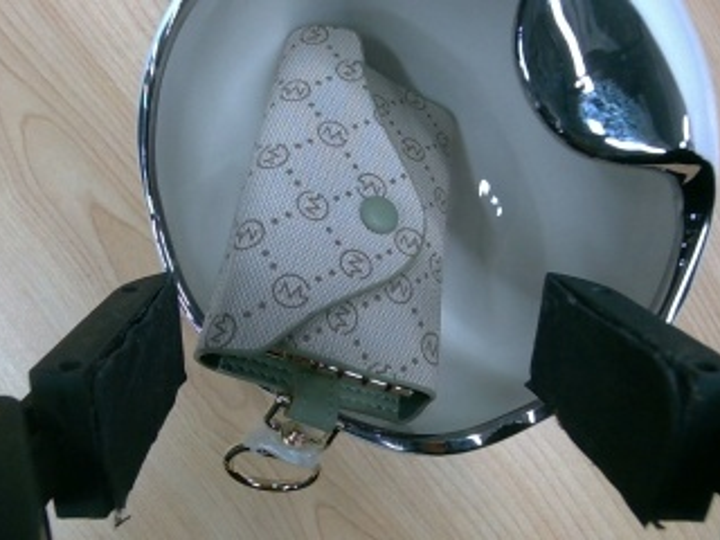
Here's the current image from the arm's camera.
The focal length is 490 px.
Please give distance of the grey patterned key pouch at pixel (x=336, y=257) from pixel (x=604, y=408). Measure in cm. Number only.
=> 6.4
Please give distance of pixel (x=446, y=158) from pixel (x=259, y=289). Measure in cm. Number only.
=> 8.4
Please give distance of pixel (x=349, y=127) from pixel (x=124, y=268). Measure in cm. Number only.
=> 11.3
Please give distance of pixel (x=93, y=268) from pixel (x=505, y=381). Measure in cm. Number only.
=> 15.8
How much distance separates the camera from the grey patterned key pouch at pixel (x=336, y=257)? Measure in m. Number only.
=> 0.120
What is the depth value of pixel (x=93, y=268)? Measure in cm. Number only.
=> 18.8
